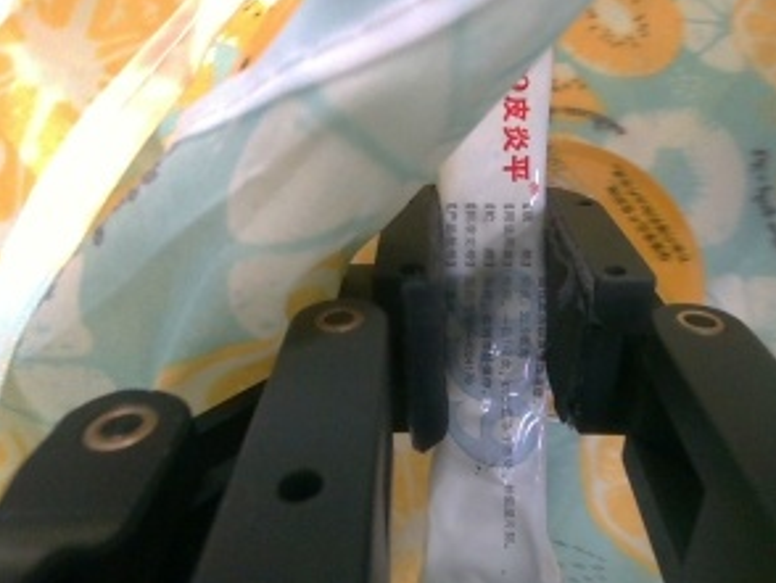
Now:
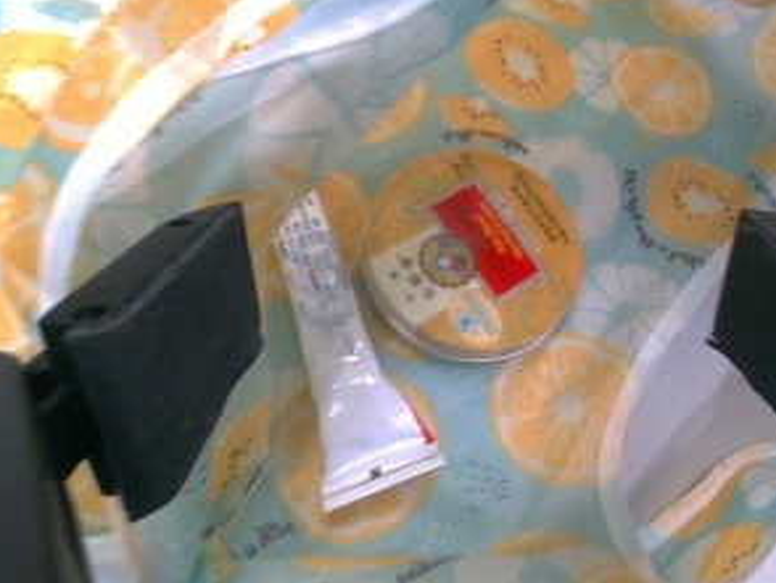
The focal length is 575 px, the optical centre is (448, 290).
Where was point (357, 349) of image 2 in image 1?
hidden
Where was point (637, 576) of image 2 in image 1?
out of view
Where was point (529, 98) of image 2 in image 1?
[625, 60]
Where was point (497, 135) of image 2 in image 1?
[585, 112]
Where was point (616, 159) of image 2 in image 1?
[741, 135]
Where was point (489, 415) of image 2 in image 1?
[579, 481]
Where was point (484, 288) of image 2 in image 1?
hidden
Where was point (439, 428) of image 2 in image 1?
hidden
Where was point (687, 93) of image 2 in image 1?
out of view
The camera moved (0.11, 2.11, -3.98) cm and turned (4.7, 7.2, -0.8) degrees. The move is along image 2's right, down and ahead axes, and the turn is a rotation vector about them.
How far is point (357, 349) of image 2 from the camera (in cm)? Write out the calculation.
In image 1: hidden, so can't triangulate
Depth: about 16.7 cm
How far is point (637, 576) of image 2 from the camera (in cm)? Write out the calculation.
In image 1: out of view, so can't triangulate
Depth: about 14.6 cm
